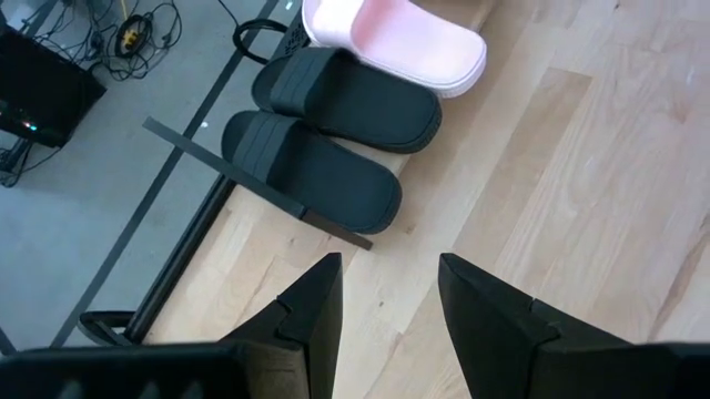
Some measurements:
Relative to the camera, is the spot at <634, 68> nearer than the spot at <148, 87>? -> Yes.
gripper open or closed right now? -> Open
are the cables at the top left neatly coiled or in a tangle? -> They're in a loose tangle on the floor.
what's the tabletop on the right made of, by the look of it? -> Light-coloured wood
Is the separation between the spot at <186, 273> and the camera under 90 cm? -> Yes.
